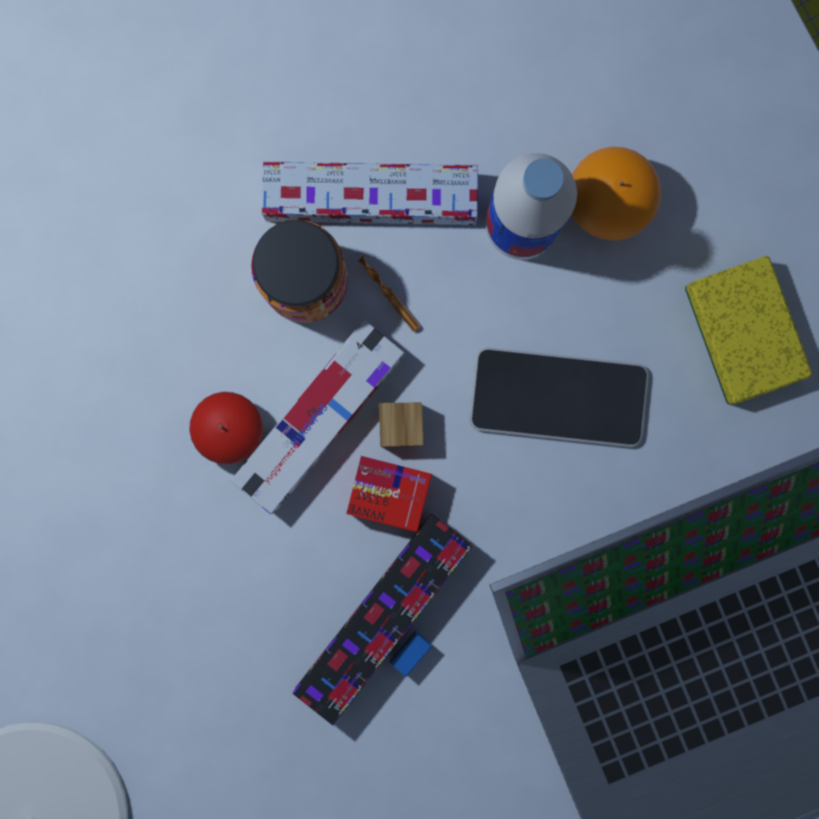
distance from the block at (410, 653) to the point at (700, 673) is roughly 0.26 m
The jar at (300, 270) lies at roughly 1.12 m from the camera.
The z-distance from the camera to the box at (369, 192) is 1.19 m.
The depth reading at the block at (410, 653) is 1.19 m.
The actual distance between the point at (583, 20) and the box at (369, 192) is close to 0.26 m.
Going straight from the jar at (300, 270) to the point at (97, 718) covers 0.44 m.
